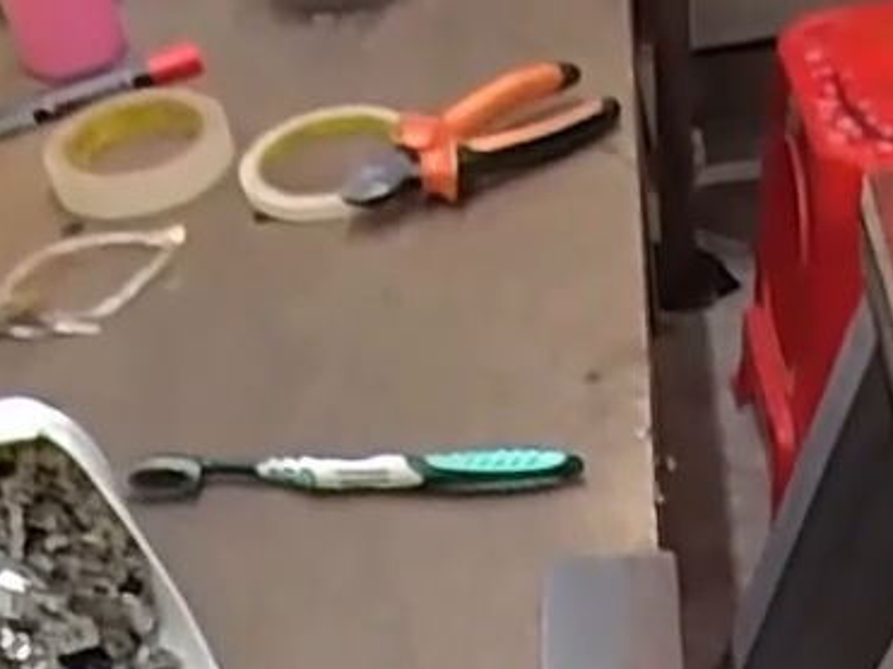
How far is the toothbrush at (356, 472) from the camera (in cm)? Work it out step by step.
Edges: (127, 475), (582, 467)
Physical size parallel to the image plane ≈ 18.2 cm
Size in pixels = sqrt((582 - 127)^2 + (475 - 467)^2) = 455 px
Focal length ≈ 1500 px
Depth = focal length * physical size / size in pixels = 1500 * 18.2 / 455 = 60.0 cm
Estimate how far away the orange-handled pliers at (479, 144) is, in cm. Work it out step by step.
Edges: (349, 205), (607, 95)
Physical size parallel to the image plane ≈ 14.3 cm
Size in pixels = sqrt((607 - 349)^2 + (205 - 95)^2) = 280 px
Depth = focal length * physical size / size in pixels = 1500 * 14.3 / 280 = 76.6 cm
